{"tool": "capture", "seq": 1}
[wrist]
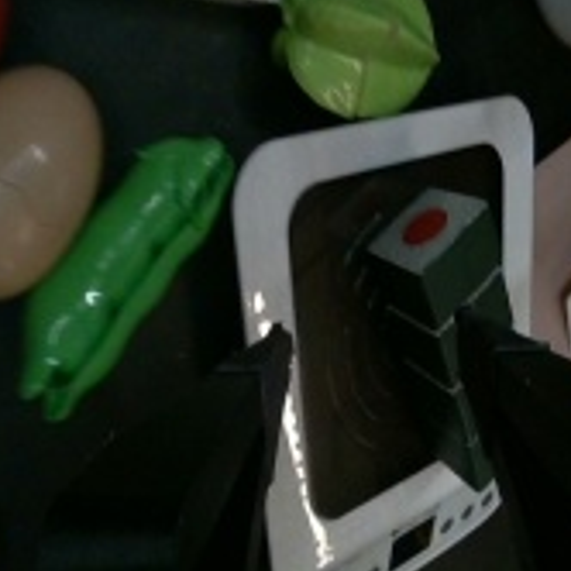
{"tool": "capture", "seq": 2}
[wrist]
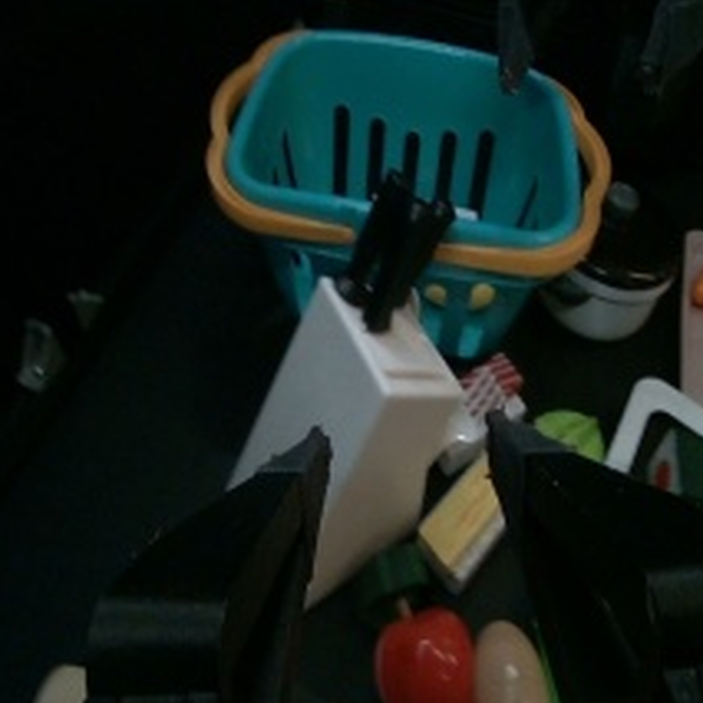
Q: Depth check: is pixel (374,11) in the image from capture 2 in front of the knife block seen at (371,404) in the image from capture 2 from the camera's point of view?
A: No
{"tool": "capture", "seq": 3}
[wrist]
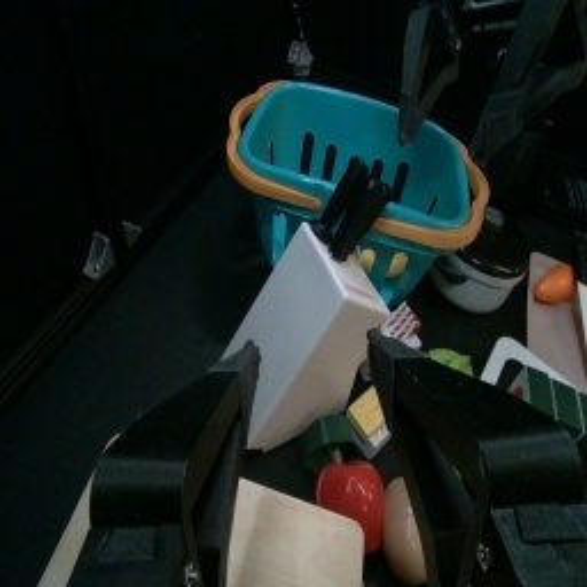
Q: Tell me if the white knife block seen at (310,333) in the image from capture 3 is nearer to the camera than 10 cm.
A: No
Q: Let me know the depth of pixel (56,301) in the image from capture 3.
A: Pixel (56,301) in the image from capture 3 sits about 34.2 cm away.
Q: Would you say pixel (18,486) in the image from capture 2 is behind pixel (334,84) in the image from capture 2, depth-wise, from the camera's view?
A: No
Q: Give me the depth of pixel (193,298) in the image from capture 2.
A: It's about 44.3 cm away.
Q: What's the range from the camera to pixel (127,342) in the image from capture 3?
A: It's roughly 35.6 cm from the lens.
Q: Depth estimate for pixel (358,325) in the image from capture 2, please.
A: The camera is 26.2 cm from pixel (358,325) in the image from capture 2.
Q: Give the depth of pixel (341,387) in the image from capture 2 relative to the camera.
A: It's about 26.3 cm away.
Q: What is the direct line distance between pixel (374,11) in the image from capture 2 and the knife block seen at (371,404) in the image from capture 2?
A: The distance is about 61.3 cm.
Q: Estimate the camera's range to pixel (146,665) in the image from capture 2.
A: Pixel (146,665) in the image from capture 2 sits about 7.1 cm away.
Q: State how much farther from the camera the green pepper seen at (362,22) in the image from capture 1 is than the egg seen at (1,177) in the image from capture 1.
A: Roughly 4.5 cm farther from the camera.
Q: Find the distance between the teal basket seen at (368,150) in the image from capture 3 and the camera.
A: I'd estimate 46.3 cm.
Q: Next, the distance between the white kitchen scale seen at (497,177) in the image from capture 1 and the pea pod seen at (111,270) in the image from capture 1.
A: Looks like 19.4 cm.
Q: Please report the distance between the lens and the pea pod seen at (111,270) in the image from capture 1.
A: The pea pod seen at (111,270) in the image from capture 1 sits about 18.7 cm away.
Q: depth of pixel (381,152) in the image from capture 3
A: It's 46.1 cm away.
